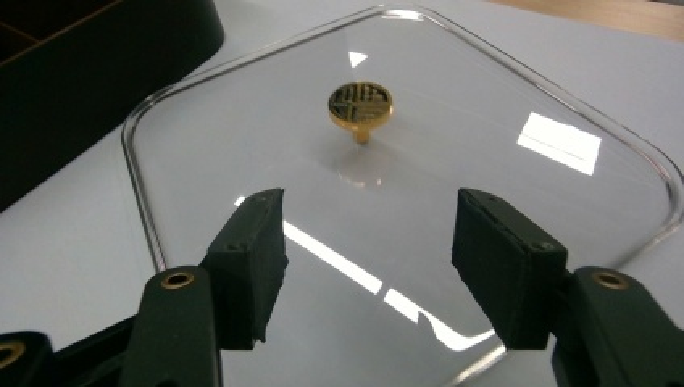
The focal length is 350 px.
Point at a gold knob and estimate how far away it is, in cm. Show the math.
Pixel: (360, 104)
Endpoints: (341, 127), (379, 85)
Apparent span = √((379 − 341)² + (127 − 85)²) = 57 px
Actual span ≈ 3.0 cm
Distance from the camera = focal length × actual span / apparent span = 350 × 3.0 / 57 = 18.4 cm
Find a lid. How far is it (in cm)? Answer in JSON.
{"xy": [484, 162], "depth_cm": 19.4}
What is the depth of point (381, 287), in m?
0.16
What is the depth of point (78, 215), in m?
0.20
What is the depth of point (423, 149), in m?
0.20
